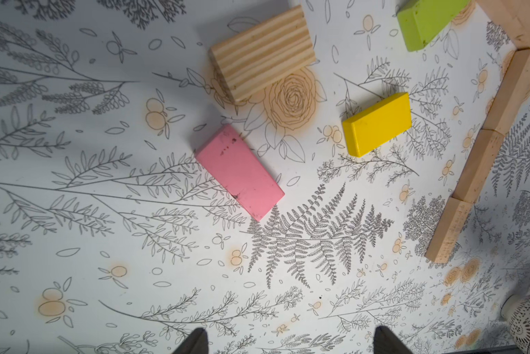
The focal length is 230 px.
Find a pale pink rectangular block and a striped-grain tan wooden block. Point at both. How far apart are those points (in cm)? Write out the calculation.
Pale pink rectangular block: pixel (239, 171), depth ≈ 15.2 cm
Striped-grain tan wooden block: pixel (263, 52), depth ≈ 13.6 cm
Gap in the image plane ≈ 6.6 cm
Depth gap = 15.2 − 13.6 = 1.6 cm
Straight-line distance = √(gap in the image plane² + depth gap²) = √(6.6² + 1.6²) = 6.8 cm
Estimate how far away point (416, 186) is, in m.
0.245
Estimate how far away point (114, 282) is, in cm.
15.8
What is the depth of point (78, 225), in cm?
14.0
